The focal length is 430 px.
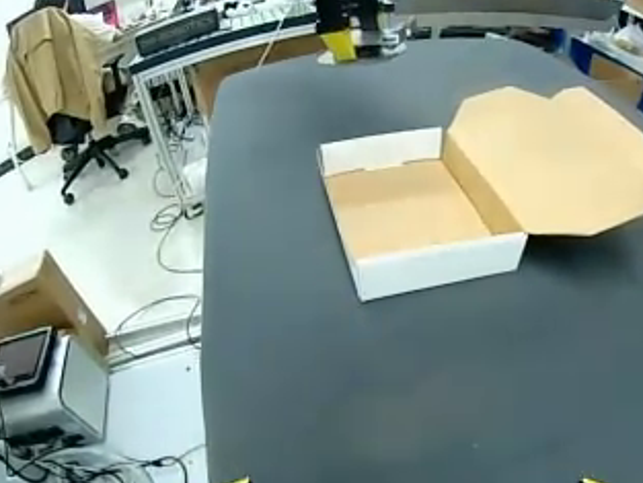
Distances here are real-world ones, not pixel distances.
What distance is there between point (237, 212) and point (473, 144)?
0.260 m

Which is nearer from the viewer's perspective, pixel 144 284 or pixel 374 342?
pixel 374 342

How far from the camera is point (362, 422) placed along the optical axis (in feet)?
0.871

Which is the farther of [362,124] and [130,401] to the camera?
[130,401]

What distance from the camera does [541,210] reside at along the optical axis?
33.4cm

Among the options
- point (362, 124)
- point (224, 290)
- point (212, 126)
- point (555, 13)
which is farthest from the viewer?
point (555, 13)

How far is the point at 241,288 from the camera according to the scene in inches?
14.97

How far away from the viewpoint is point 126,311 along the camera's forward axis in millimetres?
1491

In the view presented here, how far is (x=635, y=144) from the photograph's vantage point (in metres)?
0.340

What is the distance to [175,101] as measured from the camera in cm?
271.1

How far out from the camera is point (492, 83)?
678 millimetres

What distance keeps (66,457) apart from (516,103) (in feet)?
4.097

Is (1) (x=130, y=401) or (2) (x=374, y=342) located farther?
(1) (x=130, y=401)

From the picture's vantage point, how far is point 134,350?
1.322 metres

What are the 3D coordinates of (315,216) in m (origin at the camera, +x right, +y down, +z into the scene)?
(-0.007, -0.025, 0.439)

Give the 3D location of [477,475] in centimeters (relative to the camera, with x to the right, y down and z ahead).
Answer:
(9.2, 14.1, 22.2)

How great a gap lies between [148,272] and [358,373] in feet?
4.975

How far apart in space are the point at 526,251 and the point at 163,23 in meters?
1.563

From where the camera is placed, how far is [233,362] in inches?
12.64

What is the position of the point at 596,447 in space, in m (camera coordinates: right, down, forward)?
(0.176, 0.129, 0.215)

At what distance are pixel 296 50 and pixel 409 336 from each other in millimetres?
1519

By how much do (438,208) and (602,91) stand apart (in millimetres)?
529

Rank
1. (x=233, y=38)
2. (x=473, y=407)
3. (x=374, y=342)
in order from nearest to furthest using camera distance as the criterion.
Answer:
(x=473, y=407), (x=374, y=342), (x=233, y=38)
